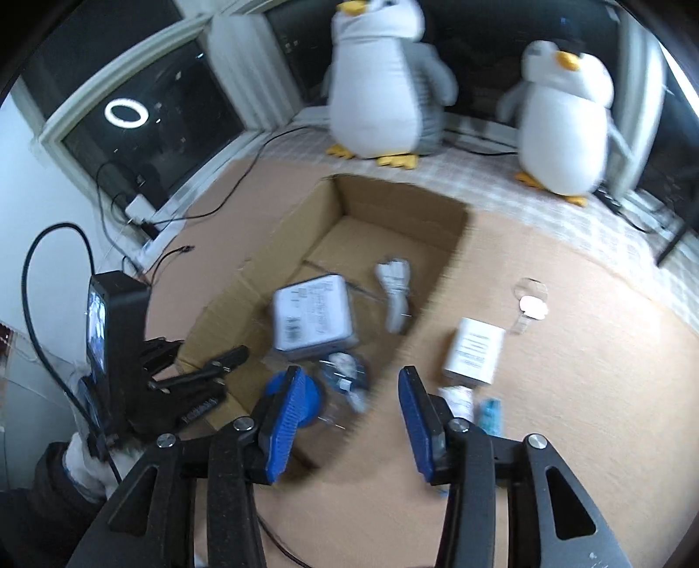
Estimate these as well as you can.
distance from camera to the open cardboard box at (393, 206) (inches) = 10.3
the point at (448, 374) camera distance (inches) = 7.8
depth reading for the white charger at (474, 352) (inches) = 7.5
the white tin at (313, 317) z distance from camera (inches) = 9.0
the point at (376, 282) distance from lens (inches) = 10.3
